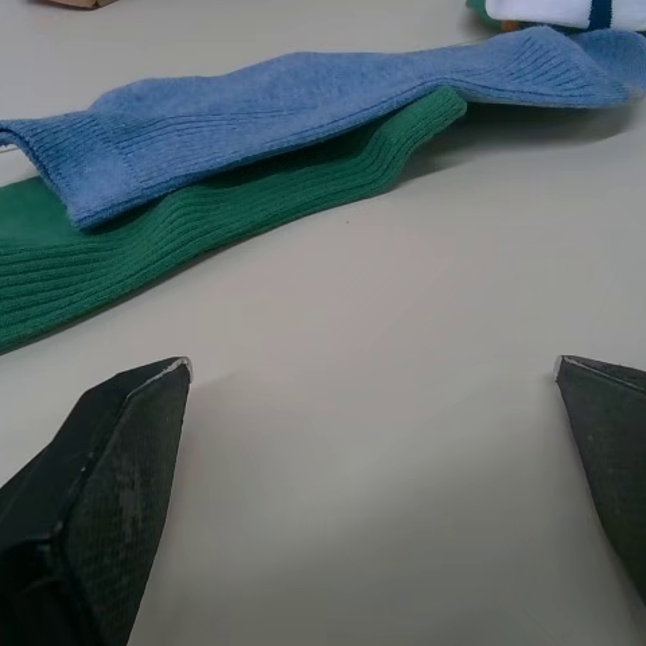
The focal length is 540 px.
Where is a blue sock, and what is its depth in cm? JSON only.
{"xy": [299, 100], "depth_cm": 17.6}
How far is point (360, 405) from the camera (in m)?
0.110
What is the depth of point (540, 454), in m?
0.099
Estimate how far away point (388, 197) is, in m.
0.164
